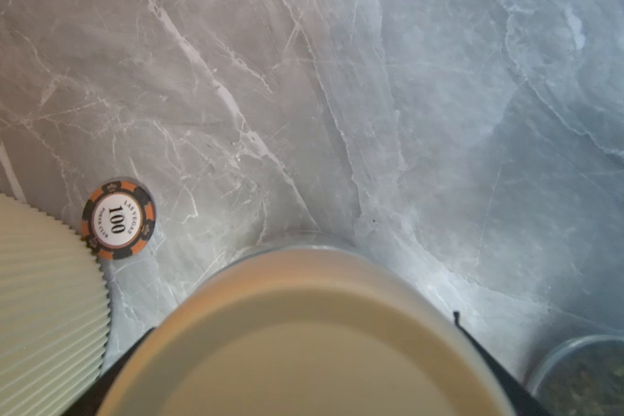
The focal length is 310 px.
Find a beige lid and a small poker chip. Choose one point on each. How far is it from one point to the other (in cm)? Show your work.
Beige lid: at (307, 353), depth ≈ 5.5 cm
Small poker chip: at (119, 218), depth ≈ 17.0 cm
Gap across the image ≈ 10.3 cm
Depth gap = 17.0 - 5.5 = 11.5 cm
Total distance = √(gap across the image² + depth gap²) = √(10.3² + 11.5²) = 15.4 cm
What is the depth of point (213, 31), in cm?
18.2
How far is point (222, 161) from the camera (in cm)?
17.3
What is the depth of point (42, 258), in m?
0.14
